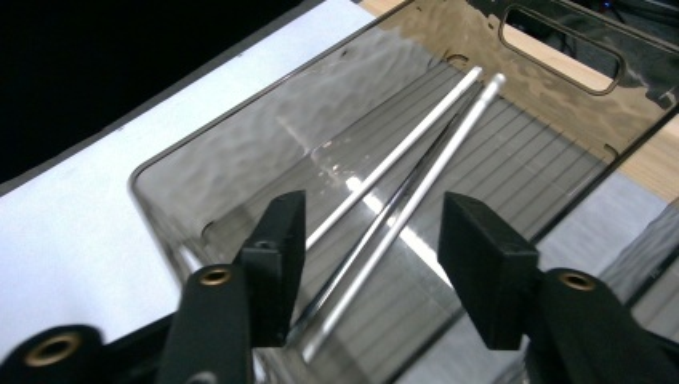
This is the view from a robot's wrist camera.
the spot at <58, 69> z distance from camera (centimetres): 29.6
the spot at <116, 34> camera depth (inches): 12.2
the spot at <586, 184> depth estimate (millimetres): 226
